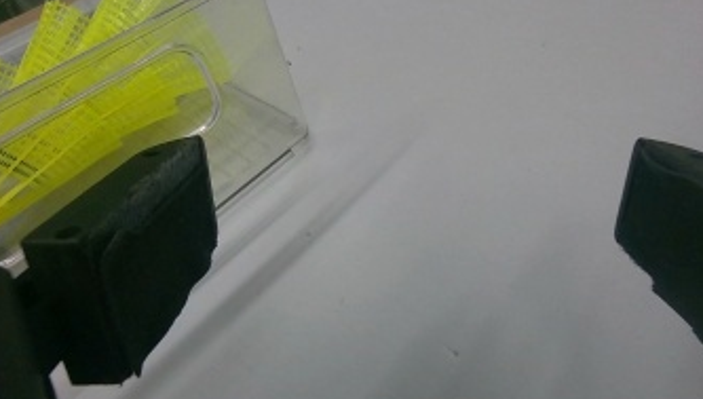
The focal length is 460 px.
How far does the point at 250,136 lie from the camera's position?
181 millimetres

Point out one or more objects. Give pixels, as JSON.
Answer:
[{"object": "yellow mesh skirts", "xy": [64, 123]}]

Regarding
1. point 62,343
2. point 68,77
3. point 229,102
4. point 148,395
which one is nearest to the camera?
point 62,343

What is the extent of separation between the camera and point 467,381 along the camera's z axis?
4.93 inches

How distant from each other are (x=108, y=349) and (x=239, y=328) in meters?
0.085

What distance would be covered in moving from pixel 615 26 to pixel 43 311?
10.02 inches

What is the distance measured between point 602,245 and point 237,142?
5.28 inches

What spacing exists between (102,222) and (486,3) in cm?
25.0

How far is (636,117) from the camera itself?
0.577 ft

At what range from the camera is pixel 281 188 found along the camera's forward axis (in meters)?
0.190

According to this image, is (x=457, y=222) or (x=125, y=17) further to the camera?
(x=125, y=17)

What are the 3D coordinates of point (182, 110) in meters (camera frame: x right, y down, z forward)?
(-0.054, -0.029, 0.151)

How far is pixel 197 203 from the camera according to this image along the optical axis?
9.0 centimetres

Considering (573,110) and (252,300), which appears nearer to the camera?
(252,300)

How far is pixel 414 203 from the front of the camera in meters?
0.170

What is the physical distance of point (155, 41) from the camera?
0.133m

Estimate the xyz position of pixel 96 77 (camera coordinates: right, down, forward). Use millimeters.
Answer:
(-69, -33, 127)

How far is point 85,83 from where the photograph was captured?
0.126 m
